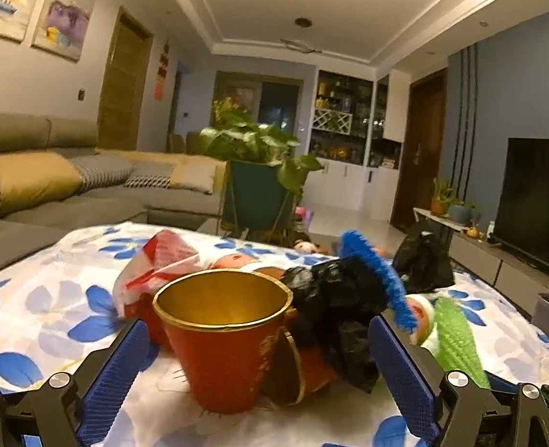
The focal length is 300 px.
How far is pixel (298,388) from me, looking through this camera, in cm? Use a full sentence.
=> Measured from the camera, pixel (298,388) is 17.1 cm away.
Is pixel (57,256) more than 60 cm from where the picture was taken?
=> no
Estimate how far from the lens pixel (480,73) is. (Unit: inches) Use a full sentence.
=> Pixel (480,73) lies at roughly 88.1 in from the camera.
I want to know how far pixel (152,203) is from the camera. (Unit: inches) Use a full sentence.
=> From where the picture was taken, pixel (152,203) is about 63.5 in away.
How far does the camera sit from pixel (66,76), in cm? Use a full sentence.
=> Relative to the camera, pixel (66,76) sits at a depth of 168.6 cm.
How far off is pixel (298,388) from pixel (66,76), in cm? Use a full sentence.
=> The direct distance between pixel (66,76) and pixel (298,388) works out to 257.2 cm.
